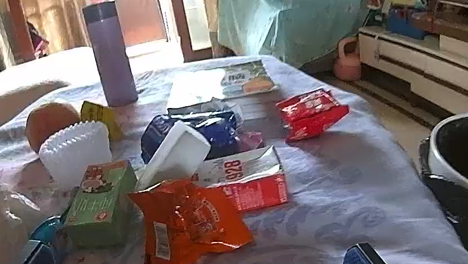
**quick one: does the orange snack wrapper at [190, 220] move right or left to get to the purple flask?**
left

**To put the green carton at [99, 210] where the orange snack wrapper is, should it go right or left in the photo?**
right

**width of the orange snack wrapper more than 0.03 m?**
yes

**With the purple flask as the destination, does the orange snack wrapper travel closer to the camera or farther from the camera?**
farther

